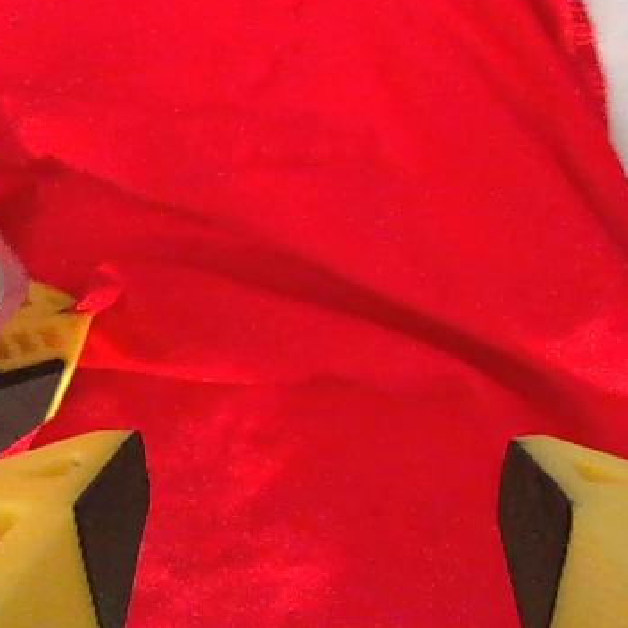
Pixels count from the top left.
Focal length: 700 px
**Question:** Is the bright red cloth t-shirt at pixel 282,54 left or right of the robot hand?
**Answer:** Left.

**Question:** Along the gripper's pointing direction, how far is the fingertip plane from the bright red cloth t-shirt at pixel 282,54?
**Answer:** 204 mm.

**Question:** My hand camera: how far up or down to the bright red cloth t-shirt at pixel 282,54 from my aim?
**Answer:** Up: 6 mm.

